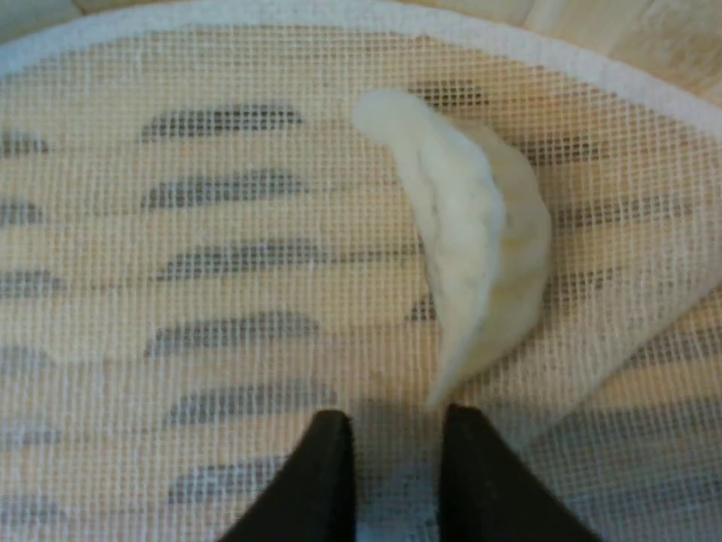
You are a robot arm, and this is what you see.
What distance is pixel column 386, row 473 from the camera at (cm)?

Approx. 11.7 centimeters.

So is pixel column 39, row 479 further from the camera than 30 centimeters, would you say?

No.

Depth reading at pixel column 644, row 455 (cm)?

Approx. 12.2 centimeters.

How far away from the viewer does pixel column 33, row 409 sit (cm)?

Approx. 12.2 centimeters.

